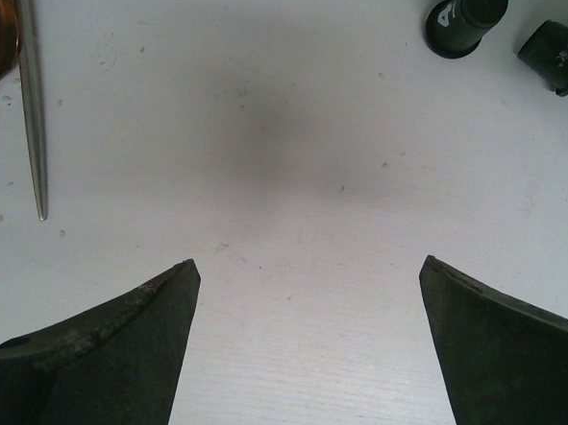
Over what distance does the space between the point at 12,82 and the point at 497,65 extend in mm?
307

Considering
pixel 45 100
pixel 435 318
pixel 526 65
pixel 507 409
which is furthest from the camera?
pixel 526 65

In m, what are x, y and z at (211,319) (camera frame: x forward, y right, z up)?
(0.239, -0.046, -0.069)

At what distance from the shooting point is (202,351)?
240 millimetres

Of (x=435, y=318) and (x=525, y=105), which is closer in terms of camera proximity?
(x=435, y=318)

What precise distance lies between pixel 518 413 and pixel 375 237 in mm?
166

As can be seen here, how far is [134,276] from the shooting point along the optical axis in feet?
0.770

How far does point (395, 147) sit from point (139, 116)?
0.163 metres

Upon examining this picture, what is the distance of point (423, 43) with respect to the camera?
9.58 inches

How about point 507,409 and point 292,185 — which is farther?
point 292,185

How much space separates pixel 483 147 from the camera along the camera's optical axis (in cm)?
24.9

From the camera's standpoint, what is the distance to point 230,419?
24.2 centimetres

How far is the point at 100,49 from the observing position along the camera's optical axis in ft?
0.749

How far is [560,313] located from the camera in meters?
0.256

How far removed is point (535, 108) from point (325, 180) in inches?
5.97

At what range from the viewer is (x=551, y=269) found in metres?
0.255

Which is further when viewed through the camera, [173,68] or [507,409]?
[173,68]

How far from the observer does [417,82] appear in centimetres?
24.4

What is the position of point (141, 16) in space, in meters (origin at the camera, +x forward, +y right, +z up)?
(0.230, -0.088, 0.121)

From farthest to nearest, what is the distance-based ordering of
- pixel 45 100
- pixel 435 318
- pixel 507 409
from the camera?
pixel 45 100
pixel 435 318
pixel 507 409

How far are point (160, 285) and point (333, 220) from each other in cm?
14.9

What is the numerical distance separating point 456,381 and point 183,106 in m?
0.204

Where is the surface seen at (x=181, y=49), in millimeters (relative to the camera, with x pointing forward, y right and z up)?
(232, -64, 101)
